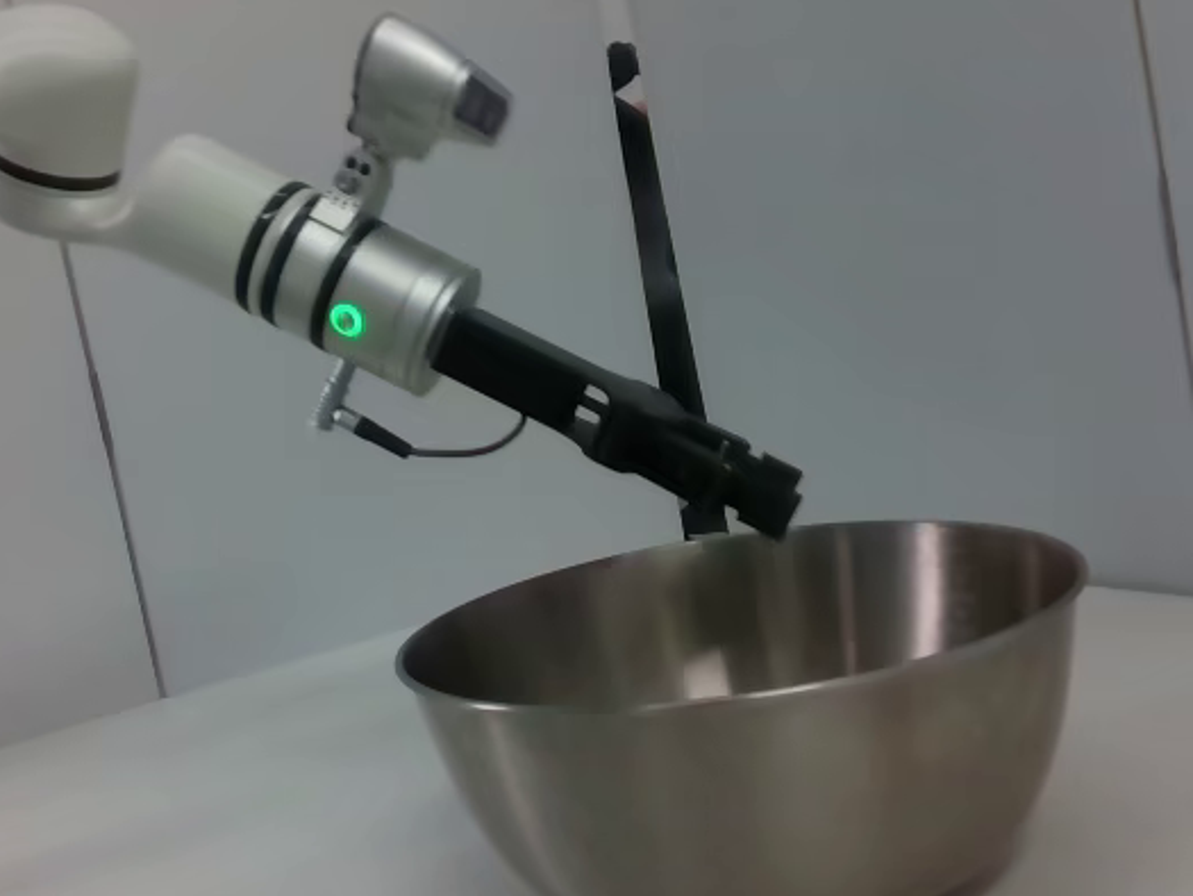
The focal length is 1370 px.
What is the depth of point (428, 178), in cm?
90.3
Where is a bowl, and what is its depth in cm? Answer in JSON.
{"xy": [762, 753], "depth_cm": 37.4}
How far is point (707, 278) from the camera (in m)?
0.92
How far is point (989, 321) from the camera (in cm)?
73.4
